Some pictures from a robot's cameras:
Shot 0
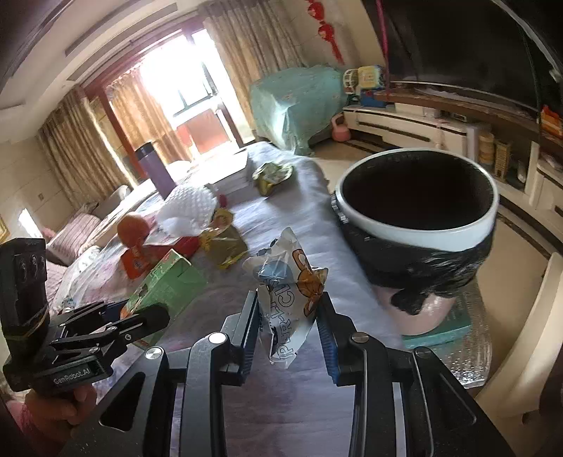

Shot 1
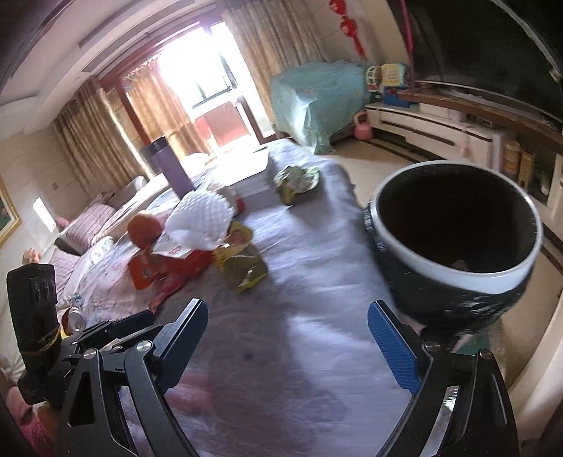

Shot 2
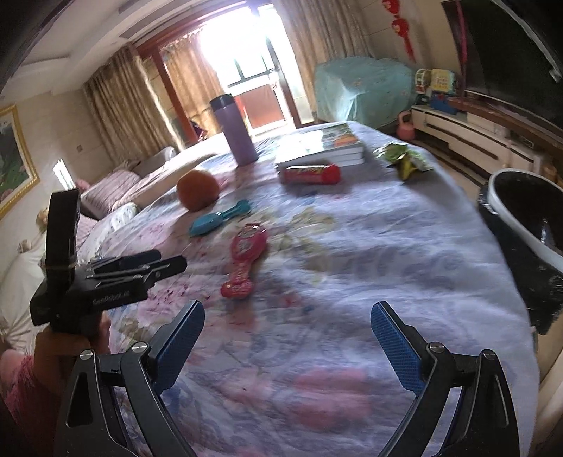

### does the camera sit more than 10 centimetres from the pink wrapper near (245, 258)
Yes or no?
Yes

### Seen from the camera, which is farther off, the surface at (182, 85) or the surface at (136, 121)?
The surface at (182, 85)

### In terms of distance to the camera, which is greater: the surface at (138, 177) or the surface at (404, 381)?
The surface at (138, 177)

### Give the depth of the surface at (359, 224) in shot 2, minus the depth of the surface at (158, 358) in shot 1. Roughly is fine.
15 centimetres

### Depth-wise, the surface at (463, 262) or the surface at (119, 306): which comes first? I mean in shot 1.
The surface at (463, 262)

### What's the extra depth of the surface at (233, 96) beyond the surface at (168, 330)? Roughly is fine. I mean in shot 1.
Around 272 centimetres

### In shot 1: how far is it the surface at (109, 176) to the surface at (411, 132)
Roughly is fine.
Around 293 centimetres

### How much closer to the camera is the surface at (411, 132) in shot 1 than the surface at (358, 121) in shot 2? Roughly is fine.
35 centimetres

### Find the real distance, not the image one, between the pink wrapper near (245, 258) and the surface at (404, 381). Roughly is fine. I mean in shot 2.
Around 18 centimetres

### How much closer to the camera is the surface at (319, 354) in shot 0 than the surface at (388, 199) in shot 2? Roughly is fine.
9 centimetres

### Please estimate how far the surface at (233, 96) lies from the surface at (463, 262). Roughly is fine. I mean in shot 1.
Around 362 centimetres

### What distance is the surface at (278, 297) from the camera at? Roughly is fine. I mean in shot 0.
Around 11 centimetres

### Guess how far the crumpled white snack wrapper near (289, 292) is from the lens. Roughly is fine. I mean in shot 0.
Around 11 centimetres

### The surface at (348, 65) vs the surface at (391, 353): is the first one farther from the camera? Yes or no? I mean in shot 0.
Yes

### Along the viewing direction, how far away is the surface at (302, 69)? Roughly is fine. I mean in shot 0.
Around 168 centimetres

